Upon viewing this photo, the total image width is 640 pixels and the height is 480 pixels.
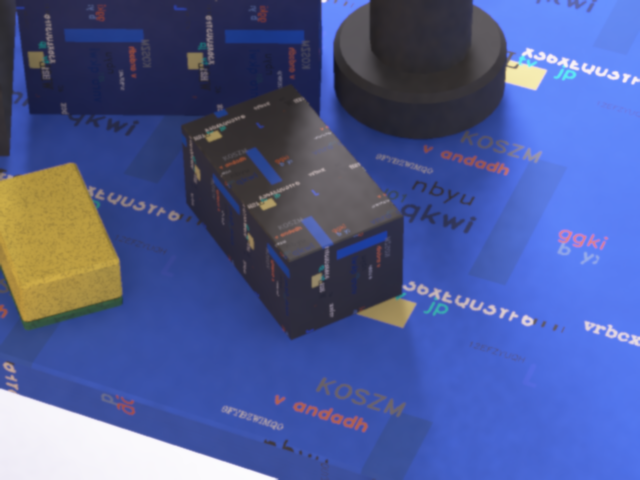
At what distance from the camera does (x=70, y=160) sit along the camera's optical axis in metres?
1.410

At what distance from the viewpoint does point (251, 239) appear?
130.4 centimetres

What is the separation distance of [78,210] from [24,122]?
12.5 cm

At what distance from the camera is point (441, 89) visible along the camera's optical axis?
1398 millimetres

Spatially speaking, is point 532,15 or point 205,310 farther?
point 532,15

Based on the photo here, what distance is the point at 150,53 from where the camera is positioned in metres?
1.403

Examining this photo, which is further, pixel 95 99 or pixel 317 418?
pixel 95 99

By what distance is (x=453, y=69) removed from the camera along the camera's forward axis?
1410mm

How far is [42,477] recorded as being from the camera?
2.033 metres

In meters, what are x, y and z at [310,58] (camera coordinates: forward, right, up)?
(1.403, -0.005, 0.104)

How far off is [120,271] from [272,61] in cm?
15.8

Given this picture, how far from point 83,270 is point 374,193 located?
16.0 centimetres

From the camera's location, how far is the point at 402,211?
1.377m

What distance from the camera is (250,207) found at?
129.2cm

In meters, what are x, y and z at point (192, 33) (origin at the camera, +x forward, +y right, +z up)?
(1.392, -0.073, 0.118)

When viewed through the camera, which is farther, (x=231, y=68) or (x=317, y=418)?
(x=231, y=68)

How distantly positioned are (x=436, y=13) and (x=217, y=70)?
5.21 inches
